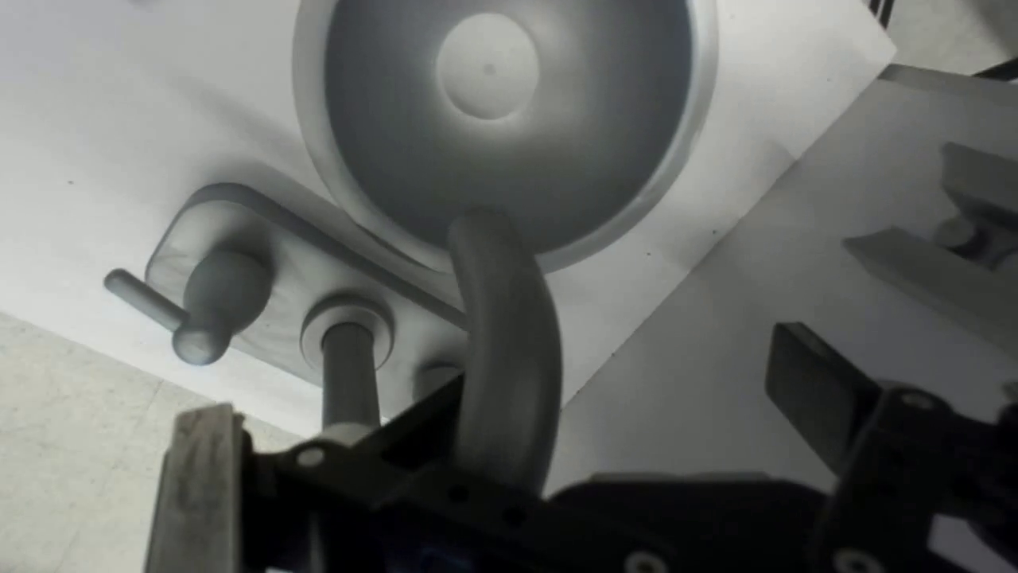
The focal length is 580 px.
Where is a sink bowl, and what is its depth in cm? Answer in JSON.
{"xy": [518, 106], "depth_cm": 24.7}
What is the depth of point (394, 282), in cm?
25.7
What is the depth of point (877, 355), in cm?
18.4
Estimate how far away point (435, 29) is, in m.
0.229
